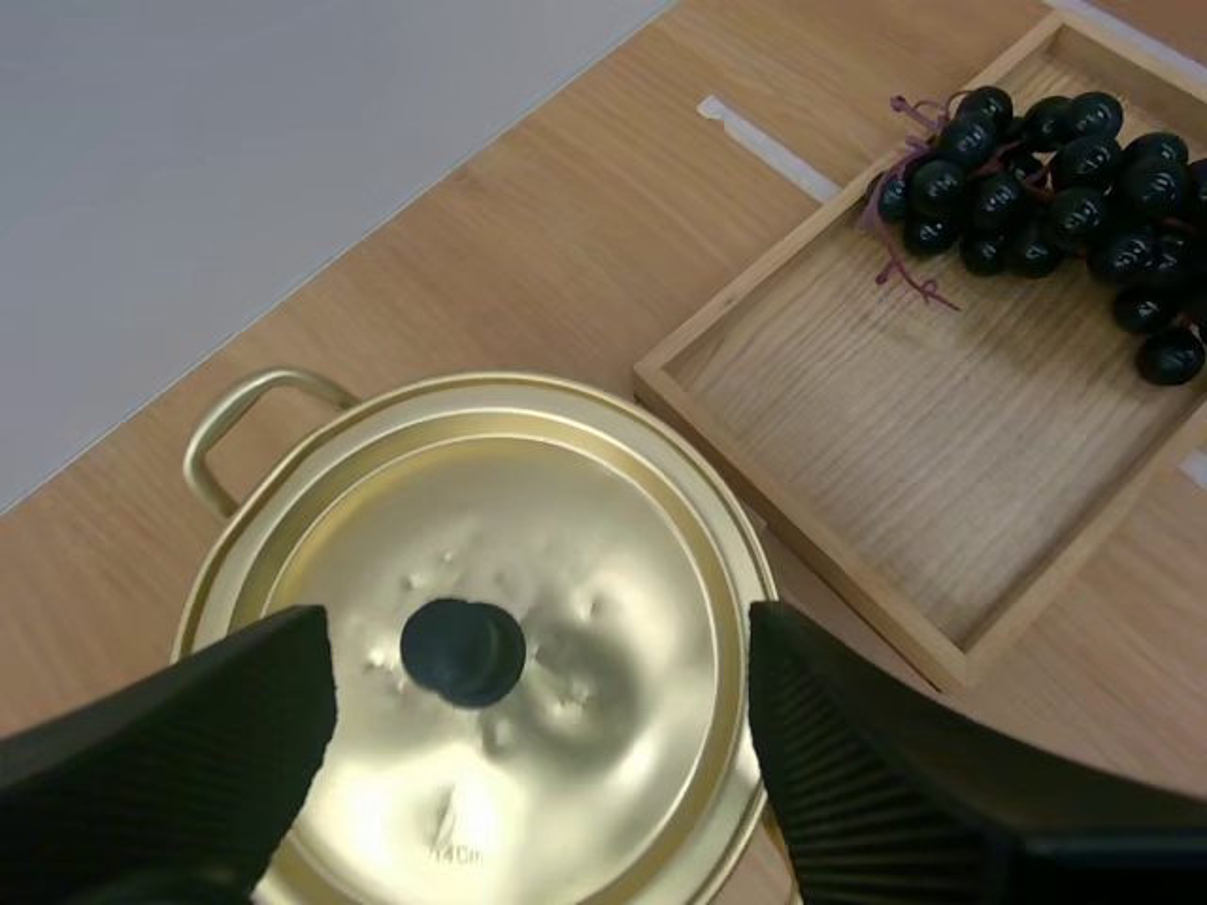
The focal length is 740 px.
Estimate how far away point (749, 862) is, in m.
0.241
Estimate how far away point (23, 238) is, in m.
0.361
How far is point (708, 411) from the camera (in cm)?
28.8
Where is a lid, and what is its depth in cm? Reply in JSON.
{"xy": [542, 745], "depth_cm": 18.9}
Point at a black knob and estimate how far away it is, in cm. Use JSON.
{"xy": [462, 649], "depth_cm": 17.5}
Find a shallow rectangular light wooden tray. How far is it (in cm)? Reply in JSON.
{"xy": [945, 460], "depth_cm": 27.4}
